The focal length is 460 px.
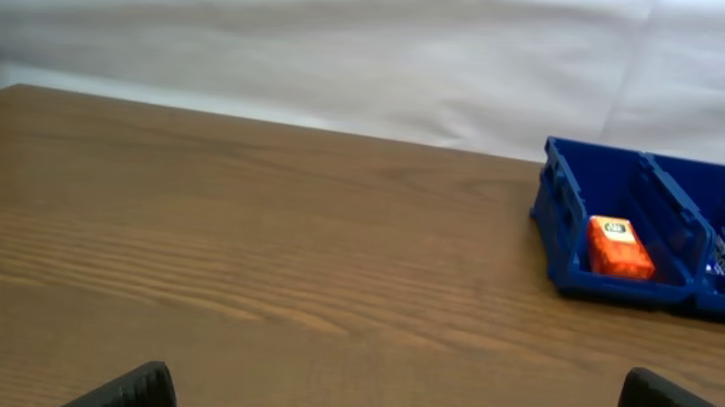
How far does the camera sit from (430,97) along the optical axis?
0.567 meters

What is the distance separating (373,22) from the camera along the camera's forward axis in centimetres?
53.7

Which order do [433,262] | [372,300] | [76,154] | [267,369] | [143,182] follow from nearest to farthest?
[267,369] < [372,300] < [433,262] < [143,182] < [76,154]

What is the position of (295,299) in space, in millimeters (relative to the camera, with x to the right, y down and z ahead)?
(-50, 72, 347)

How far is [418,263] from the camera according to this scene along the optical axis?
0.395m

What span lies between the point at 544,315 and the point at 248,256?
0.243m

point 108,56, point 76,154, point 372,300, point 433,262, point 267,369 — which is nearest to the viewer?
point 267,369

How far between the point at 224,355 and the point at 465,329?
16.8 cm

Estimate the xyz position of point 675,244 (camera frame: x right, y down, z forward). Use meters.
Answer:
(0.254, 0.033, 0.357)

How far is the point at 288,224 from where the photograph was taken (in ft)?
1.414

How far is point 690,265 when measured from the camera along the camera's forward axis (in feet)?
1.112

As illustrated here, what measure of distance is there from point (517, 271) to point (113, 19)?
56.2 centimetres

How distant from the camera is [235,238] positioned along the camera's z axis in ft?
1.329

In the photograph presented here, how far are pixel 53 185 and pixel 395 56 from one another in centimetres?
38.0

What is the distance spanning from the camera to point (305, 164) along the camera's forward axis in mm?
537

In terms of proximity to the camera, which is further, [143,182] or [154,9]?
[154,9]

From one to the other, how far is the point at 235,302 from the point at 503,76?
1.295ft

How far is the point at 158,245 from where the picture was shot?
38.9 cm

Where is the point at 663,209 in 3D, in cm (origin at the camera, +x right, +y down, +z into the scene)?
(26.0, 0.5, 38.3)

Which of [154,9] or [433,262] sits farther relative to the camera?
[154,9]

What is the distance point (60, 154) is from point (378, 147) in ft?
1.154

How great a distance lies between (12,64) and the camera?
25.65 inches

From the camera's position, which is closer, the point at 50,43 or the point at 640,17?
the point at 640,17
